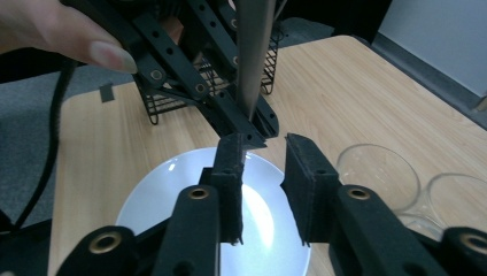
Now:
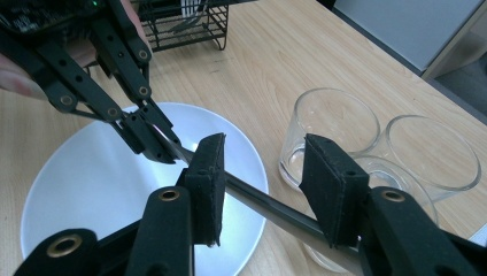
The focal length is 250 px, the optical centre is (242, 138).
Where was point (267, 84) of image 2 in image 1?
[310, 128]
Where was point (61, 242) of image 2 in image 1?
on the gripper
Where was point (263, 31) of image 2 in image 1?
[307, 74]
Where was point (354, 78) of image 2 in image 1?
[397, 122]
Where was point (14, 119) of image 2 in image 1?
[100, 156]
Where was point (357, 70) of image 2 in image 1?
[401, 113]
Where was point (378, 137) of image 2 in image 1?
[419, 195]
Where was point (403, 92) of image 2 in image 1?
[452, 137]
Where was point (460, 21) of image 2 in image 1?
out of view
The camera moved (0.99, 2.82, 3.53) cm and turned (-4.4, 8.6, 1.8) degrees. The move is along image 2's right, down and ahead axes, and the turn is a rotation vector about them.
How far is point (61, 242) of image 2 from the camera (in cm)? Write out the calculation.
In image 1: it moves with the camera, so can't triangulate
Depth by eye: about 5.7 cm
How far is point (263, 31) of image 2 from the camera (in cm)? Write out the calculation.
In image 1: (307, 74)
Lens distortion: small
Without the rotation = (307, 74) rotated by (4.4, -8.6, -1.8) degrees = (267, 54)
Disparity in y = 54 - 31 = 23 px
Pixels from centre = 54 - 138 = -84 px
Depth = (focal length * move down - pixels from centre * move ahead) / disparity = (250 * 2.82 - (-84) * 3.53) / 23 = (705 - (-296.52)) / 23 = 1001.52 / 23 = 43.5 cm
